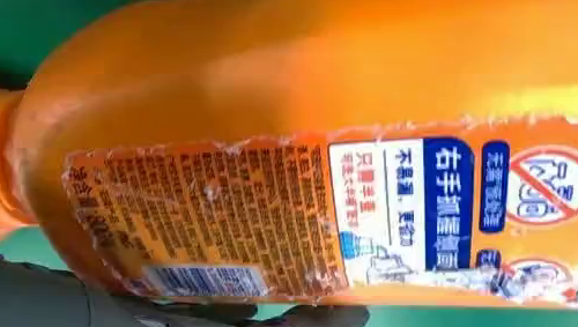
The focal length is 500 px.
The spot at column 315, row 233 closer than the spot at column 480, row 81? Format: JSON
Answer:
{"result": false}
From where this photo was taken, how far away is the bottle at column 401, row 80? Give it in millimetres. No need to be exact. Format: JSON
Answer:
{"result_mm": 96}
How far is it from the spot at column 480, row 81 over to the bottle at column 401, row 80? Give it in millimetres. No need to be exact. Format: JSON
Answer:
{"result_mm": 13}
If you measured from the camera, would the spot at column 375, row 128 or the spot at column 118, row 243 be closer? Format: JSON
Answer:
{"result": "spot at column 375, row 128"}
